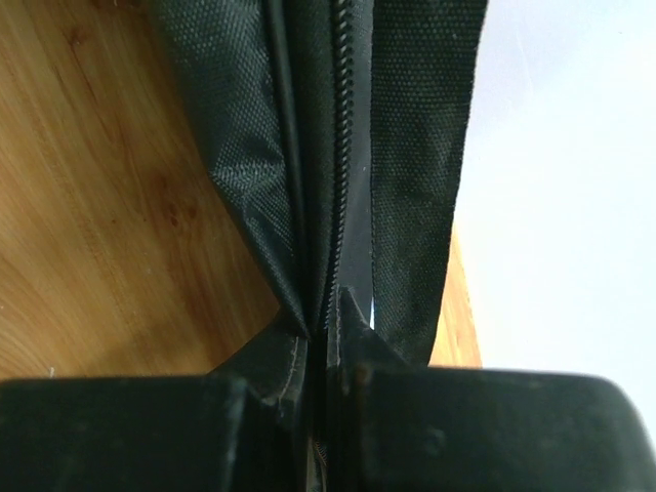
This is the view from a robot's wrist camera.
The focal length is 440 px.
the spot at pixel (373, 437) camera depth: 3.3 centimeters
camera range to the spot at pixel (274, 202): 11.1 centimeters
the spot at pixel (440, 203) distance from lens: 12.9 centimeters
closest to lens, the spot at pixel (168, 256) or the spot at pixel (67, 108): The spot at pixel (67, 108)
